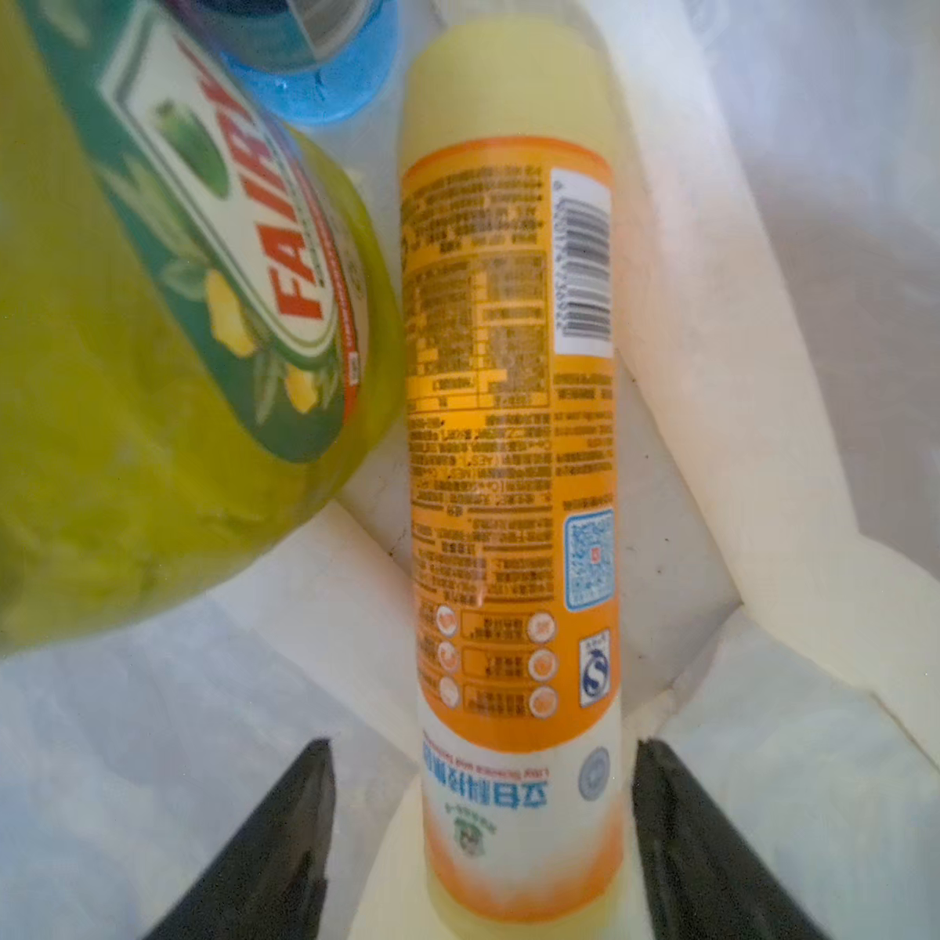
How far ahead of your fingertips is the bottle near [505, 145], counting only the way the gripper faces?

Approximately 0.055 m.

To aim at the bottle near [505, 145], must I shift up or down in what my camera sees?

Up, in its own frame.

